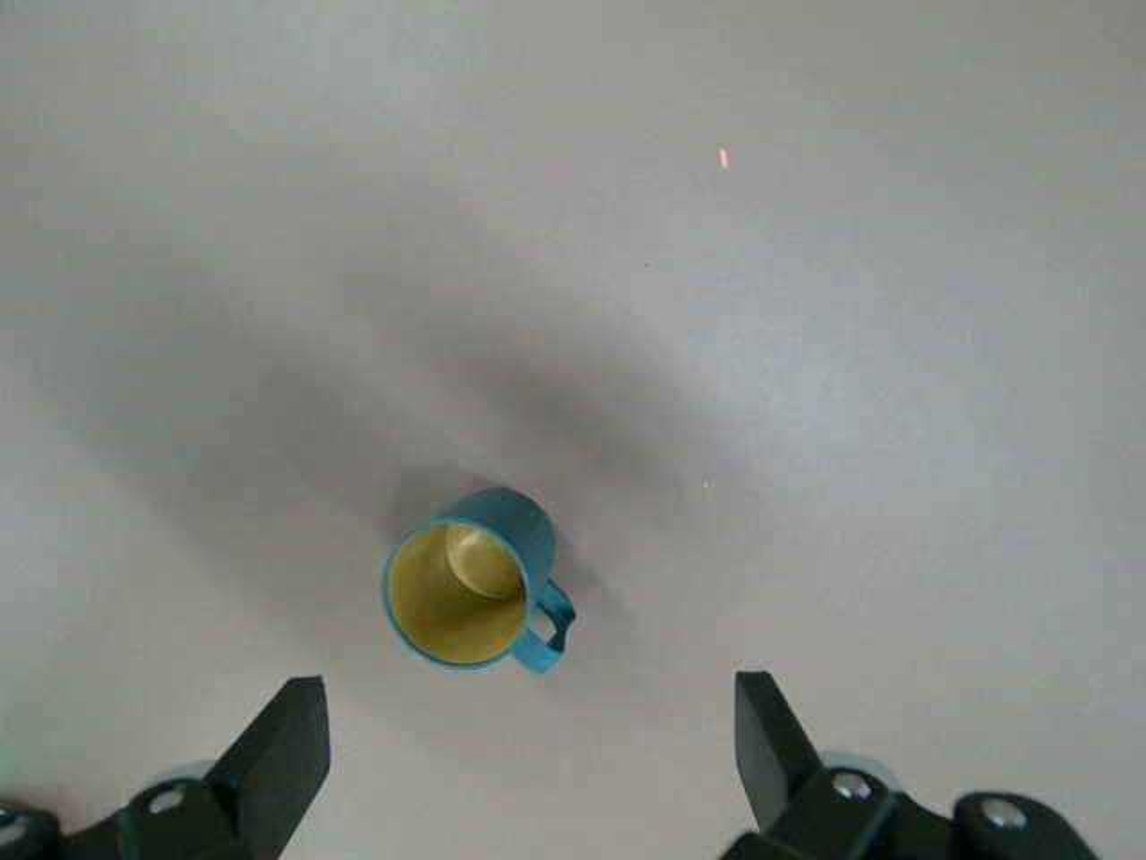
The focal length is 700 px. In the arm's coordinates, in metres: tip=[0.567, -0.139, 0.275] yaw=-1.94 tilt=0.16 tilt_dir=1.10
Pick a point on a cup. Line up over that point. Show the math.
Cup: at (468, 574)
Where the gripper would land: (623, 485)
Error right in the image ≈ -0.099 m
Error up in the image ≈ -0.058 m
Image right, in the arm's axes = (cos(yaw), sin(yaw)) = (cos(-1.94), sin(-1.94)) = (-0.361, -0.933)
Image up, in the arm's axes = (-sin(yaw), cos(yaw)) = (0.933, -0.361)
Move = error right × image right + error up × image up = -0.099 × (-0.361, -0.933) + (-0.058) × (0.933, -0.361) = (-0.018, 0.113) m
Target = tip + move = (0.567, -0.139) + (-0.018, 0.113) = (0.549, -0.026) m
Distance to move = √((-0.018)² + 0.113²) = 0.114 m
Lined up already (within 0.02 m)? 0.114 ≥ 0.02, so no
